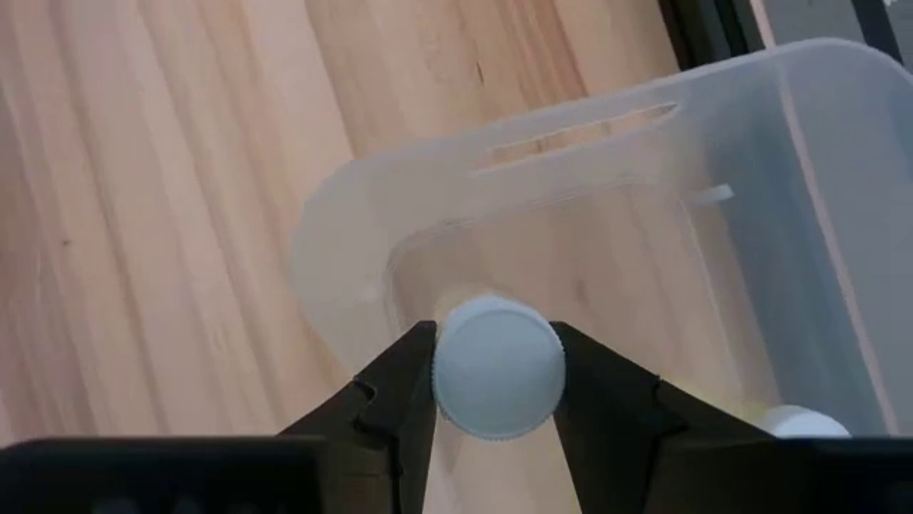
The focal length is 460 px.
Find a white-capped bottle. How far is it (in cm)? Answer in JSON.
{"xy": [498, 364], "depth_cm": 9.0}
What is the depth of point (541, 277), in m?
0.177
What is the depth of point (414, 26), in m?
0.180
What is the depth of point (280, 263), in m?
0.173
